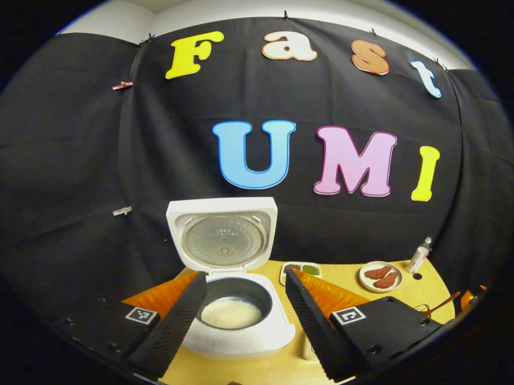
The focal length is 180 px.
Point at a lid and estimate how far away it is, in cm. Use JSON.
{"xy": [221, 227], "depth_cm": 41.1}
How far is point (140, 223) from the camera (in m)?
0.84
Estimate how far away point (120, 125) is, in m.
0.70
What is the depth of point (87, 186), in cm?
59.7
